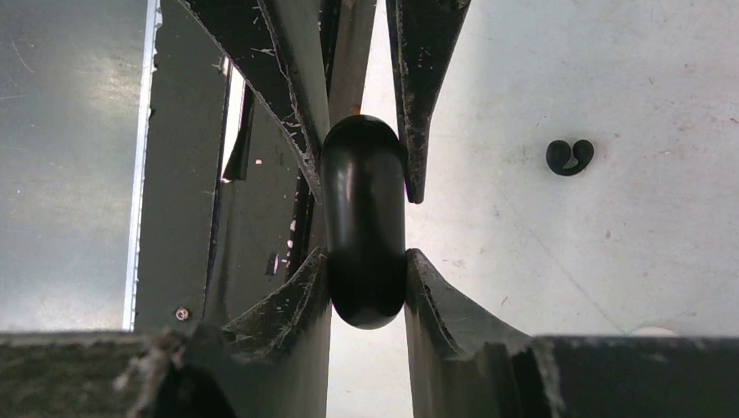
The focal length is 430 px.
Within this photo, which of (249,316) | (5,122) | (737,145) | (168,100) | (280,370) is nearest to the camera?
(280,370)

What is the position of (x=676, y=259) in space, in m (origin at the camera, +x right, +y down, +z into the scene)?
(0.186, 0.031, 0.259)

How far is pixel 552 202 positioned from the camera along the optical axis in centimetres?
26.8

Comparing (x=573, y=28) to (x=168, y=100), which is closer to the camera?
(x=573, y=28)

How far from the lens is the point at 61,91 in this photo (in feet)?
1.052

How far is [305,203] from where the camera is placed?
0.301 m

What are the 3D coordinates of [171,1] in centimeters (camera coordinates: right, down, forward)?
(-13.7, -14.4, 29.5)

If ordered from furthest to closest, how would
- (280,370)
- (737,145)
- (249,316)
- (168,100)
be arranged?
1. (168,100)
2. (737,145)
3. (249,316)
4. (280,370)

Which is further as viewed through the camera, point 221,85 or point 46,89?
point 46,89

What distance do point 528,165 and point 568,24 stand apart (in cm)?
8.7

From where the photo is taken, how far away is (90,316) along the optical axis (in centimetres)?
34.0

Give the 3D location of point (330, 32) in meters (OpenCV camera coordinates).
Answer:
(-0.026, -0.118, 0.285)

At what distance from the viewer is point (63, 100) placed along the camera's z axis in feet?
1.055

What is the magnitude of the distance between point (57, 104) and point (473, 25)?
30.8 cm

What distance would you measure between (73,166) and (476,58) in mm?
305

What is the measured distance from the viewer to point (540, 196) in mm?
269

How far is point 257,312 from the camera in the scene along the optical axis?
0.299 feet

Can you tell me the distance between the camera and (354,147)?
0.119 meters

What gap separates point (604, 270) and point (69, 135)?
1.281ft

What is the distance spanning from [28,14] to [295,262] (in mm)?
274

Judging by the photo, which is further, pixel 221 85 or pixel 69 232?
pixel 69 232

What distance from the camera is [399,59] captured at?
0.100 metres

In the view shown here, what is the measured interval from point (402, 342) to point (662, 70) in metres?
0.233
